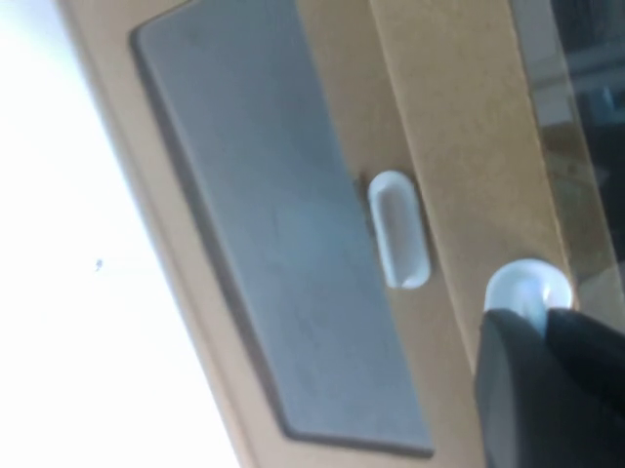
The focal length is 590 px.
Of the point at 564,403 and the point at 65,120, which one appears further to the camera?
the point at 65,120

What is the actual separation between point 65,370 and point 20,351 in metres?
0.020

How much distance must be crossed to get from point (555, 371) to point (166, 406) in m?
0.206

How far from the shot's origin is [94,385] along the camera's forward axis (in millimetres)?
236

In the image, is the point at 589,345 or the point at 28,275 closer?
the point at 589,345

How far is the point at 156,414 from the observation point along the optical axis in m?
0.257

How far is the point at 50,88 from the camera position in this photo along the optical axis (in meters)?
0.236

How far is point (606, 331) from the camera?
0.102 metres

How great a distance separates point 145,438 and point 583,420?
21.4 centimetres

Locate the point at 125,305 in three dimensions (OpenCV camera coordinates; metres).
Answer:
(-0.076, 0.028, 0.251)

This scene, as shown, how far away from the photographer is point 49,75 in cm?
23.6

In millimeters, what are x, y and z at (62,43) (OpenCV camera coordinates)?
(-99, -81, 244)

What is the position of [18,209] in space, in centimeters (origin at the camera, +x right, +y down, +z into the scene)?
(-10.6, -1.2, 22.0)

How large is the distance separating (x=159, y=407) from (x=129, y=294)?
0.168 feet

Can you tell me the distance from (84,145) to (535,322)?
197 millimetres

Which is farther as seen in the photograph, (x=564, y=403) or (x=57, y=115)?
(x=57, y=115)

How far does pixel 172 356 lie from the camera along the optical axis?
0.267 meters

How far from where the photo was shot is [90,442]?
0.233 metres

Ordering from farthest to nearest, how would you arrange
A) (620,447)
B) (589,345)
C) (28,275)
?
(28,275), (589,345), (620,447)

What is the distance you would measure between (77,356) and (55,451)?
0.116 ft

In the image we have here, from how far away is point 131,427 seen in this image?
24.7 cm

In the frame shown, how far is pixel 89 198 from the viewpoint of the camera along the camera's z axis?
243 mm

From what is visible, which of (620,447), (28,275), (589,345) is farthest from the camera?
(28,275)
